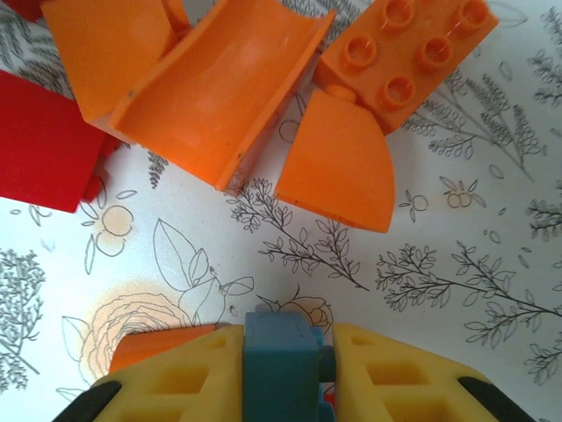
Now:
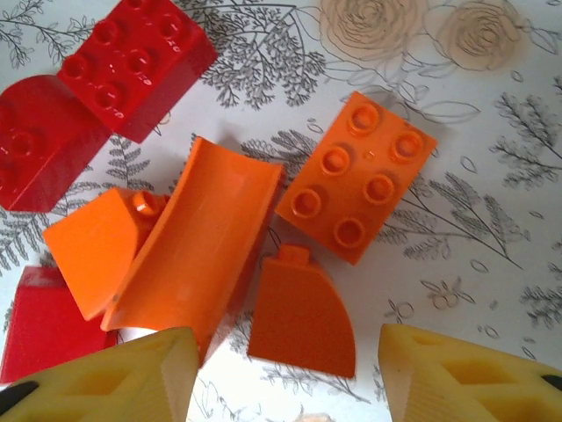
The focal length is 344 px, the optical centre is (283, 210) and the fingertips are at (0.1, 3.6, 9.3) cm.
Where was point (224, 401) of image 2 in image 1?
[214, 271]
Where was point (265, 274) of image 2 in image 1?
[310, 106]
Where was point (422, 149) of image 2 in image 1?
[485, 23]
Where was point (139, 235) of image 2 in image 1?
[169, 35]
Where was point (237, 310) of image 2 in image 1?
[246, 177]
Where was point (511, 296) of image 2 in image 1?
[519, 206]
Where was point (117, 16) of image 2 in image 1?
out of view
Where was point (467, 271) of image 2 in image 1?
[485, 174]
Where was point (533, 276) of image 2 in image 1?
[541, 190]
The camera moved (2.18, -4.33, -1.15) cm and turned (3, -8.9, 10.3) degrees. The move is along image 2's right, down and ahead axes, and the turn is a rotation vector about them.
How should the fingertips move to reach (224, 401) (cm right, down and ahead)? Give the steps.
Match in image 1: (214, 271)
Lens distortion: small
Corrected for the turn = (214, 271) rotated by (-3, 8.9, -10.3) degrees = (281, 295)
Disparity in y = 295 - 401 = -106 px
Pixels from centre = 295 - 210 = 85 px
Depth = (focal length × move down - pixels from centre × move ahead) / disparity = (344 × (-4.33) - 85 × (-1.15)) / (-106) = (-1489.52 - (-97.75)) / (-106) = -1391.77 / (-106) = 13.1 cm
Right of the camera = (x - centre x) × depth / focal length = (224 - 283) × 13.1 / 344 = -2.2 cm
Down from the camera = (y - centre y) × depth / focal length = (401 - 210) × 13.1 / 344 = 7.3 cm
From the fingertips = (right, down, depth) - fingertips = (-2.2, 7.3, 13.1) - (0.1, 3.6, 9.3) = (-2.3, 3.7, 3.8) cm
Between the fingers? no
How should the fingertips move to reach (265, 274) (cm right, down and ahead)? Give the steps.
Match in image 1: (310, 106)
Lens distortion: small
Corrected for the turn = (310, 106) rotated by (-3, 8.9, -10.3) degrees = (346, 115)
Disparity in y = 115 - 274 = -159 px
Pixels from centre = 115 - 210 = -95 px
Depth = (focal length × move down - pixels from centre × move ahead) / disparity = (344 × (-4.33) - (-95) × (-1.15)) / (-159) = (-1489.52 - 109.25) / (-159) = -1598.77 / (-159) = 10.1 cm
Right of the camera = (x - centre x) × depth / focal length = (265 - 283) × 10.1 / 344 = -0.5 cm
Down from the camera = (y - centre y) × depth / focal length = (274 - 210) × 10.1 / 344 = 1.9 cm
From the fingertips = (right, down, depth) - fingertips = (-0.5, 1.9, 10.1) - (0.1, 3.6, 9.3) = (-0.6, -1.7, 0.8) cm
Between the fingers? maybe
